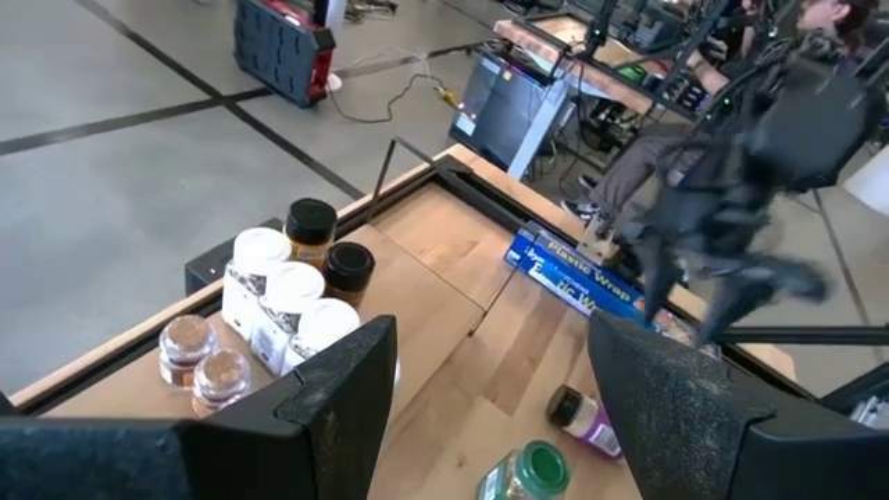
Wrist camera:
If the white-labelled jar seen at (x=295, y=282) were nudged slightly rightward in the image, would it get farther sideways from the green-lidded jar seen at (x=529, y=477)? Answer: no
Turning the photo 90 degrees so its right edge becomes the bottom, would the white-labelled jar seen at (x=295, y=282) be above or below the gripper? Answer: above
Which sideways error, right or left from the camera's view, does the white-topped jar seen at (x=264, y=249) have when the gripper is the reference? Answer: left
Which way should a wrist camera swing, right or left, to re-center its view from the green-lidded jar seen at (x=529, y=477) to the white-topped jar seen at (x=264, y=249)? Answer: left
